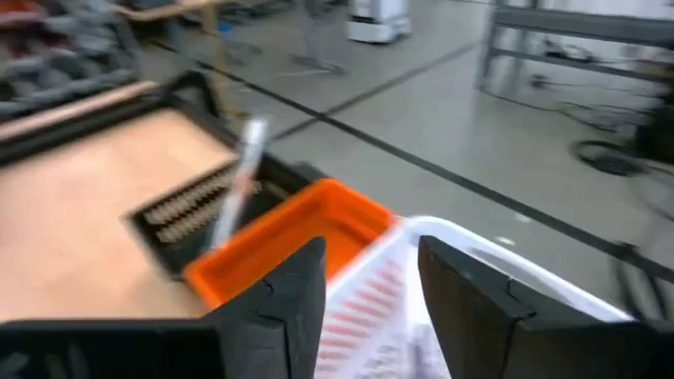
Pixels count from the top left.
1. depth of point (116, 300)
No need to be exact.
31 cm
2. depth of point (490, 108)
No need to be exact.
231 cm
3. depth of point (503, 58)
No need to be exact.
296 cm
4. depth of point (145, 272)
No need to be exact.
34 cm
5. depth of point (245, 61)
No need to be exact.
351 cm
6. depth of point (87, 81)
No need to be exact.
186 cm
